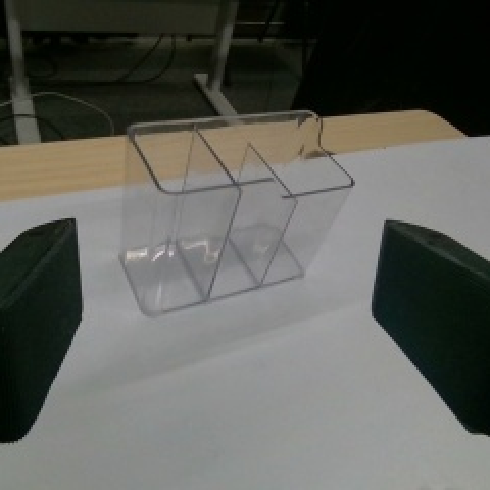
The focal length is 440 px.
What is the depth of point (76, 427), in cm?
22.5
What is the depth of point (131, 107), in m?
1.743
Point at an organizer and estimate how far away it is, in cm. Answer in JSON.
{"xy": [231, 215], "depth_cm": 23.6}
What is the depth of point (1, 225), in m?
0.314
